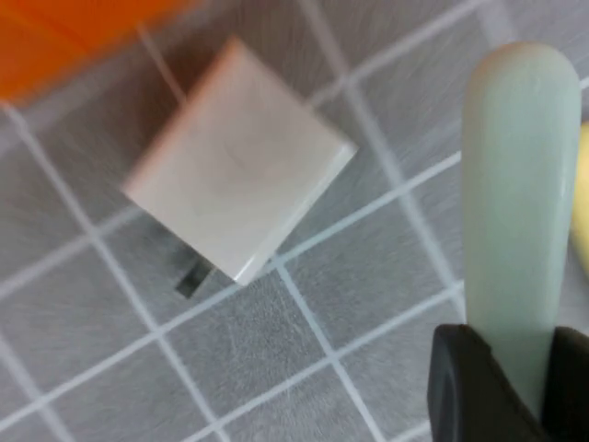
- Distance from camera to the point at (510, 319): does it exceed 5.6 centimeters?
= Yes
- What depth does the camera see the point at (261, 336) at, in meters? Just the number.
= 0.227
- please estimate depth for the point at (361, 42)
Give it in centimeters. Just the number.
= 22.4
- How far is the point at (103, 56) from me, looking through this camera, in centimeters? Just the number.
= 21.4
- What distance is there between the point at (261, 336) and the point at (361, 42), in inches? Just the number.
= 4.9
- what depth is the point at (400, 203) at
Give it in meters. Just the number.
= 0.222
